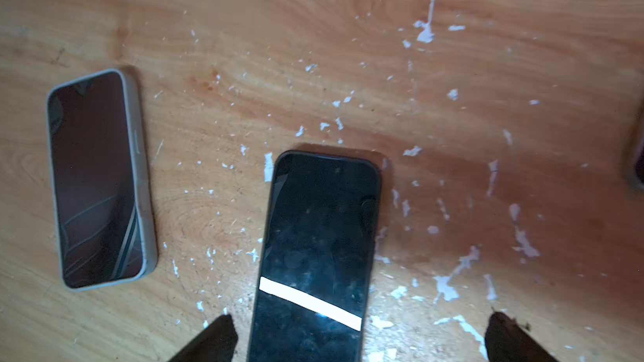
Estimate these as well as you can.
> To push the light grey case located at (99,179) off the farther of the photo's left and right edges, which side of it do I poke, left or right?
left
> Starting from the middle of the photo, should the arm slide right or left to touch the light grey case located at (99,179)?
left
